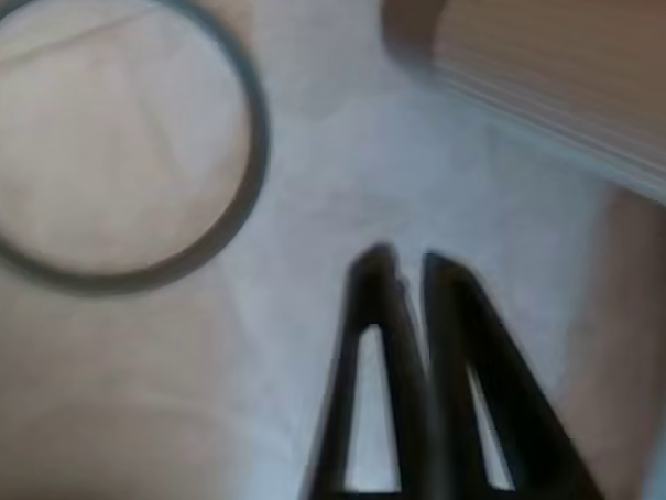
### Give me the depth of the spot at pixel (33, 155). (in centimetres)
Around 55.8 cm

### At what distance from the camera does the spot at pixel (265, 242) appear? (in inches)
Around 26.3 in

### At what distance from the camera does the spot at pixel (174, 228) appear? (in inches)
Around 24.7 in

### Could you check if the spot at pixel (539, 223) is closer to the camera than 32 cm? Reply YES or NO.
NO

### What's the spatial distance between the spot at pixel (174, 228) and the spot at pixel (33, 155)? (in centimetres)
Around 12.7 cm

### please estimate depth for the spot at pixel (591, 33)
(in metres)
Around 0.406 m

